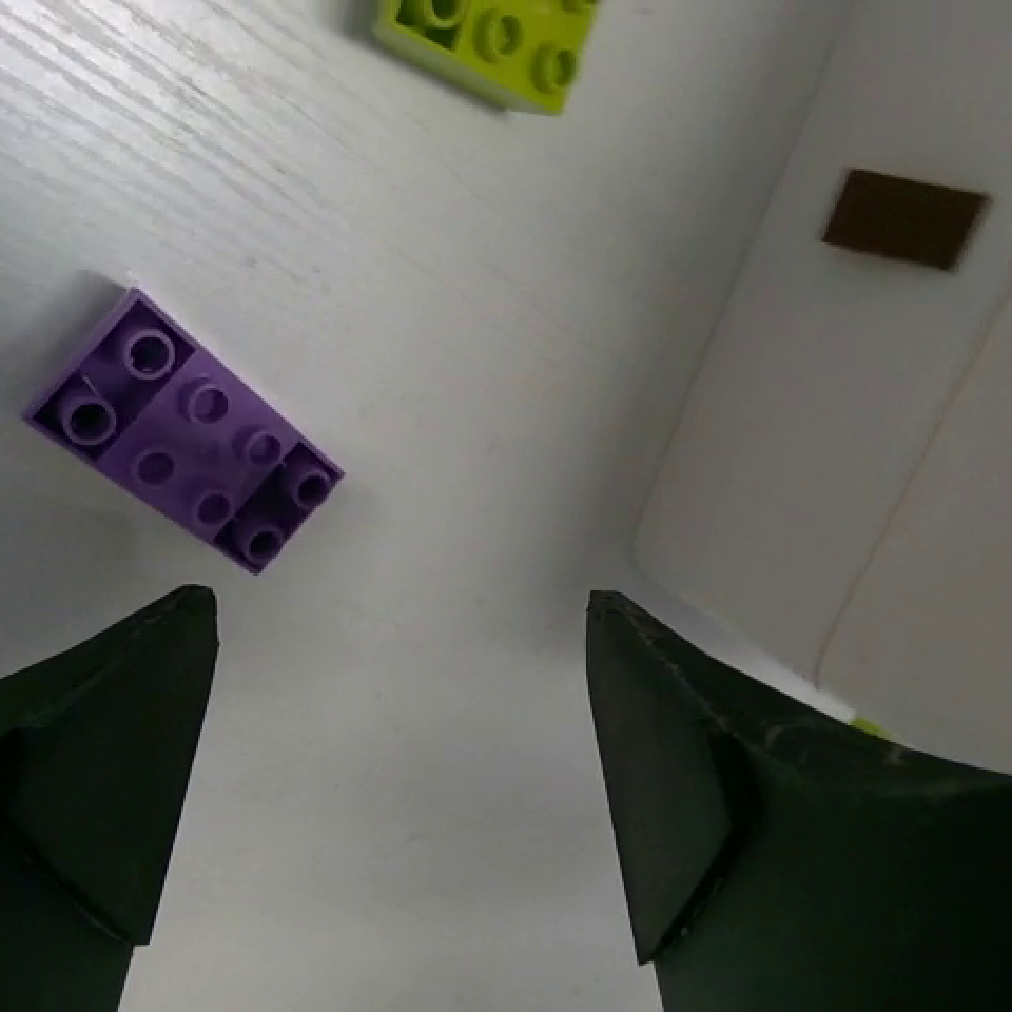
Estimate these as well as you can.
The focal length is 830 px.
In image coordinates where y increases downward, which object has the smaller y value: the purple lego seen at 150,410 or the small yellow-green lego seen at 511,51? The small yellow-green lego.
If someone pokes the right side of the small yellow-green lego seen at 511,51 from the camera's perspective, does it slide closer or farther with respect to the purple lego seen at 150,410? Closer.
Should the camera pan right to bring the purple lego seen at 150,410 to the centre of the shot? No.
